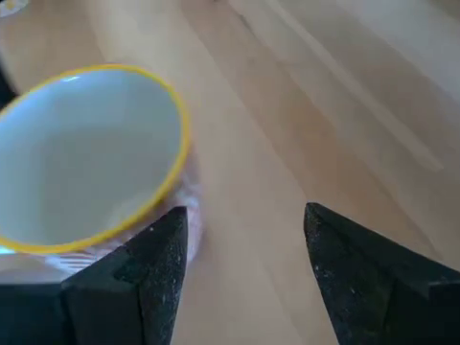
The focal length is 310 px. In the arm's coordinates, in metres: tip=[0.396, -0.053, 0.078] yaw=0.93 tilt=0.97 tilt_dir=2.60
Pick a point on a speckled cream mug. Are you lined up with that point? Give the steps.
Speckled cream mug: pixel (102, 129)
Where the gripper would land if lowered vertically: (253, 289)
Offset right in the image ≈ -0.065 m
Offset up in the image ≈ 0.057 m
Image right, in the arm's axes = (cos(yaw), sin(yaw)) = (cos(0.93), sin(0.93)) = (0.598, 0.802)
Image up, in the arm's axes = (-sin(yaw), cos(yaw)) = (-0.802, 0.598)
Move = offset right * image right + offset up * image up = -0.065 * (0.598, 0.802) + 0.057 * (-0.802, 0.598) = (-0.085, -0.018) m
Goal = tip + move = (0.396, -0.053) + (-0.085, -0.018) = (0.311, -0.071) m
Distance to move = sqrt((-0.085)^2 + (-0.018)^2) = 0.087 m
Lined up (within 0.02 m)? 0.087 >= 0.02, so no
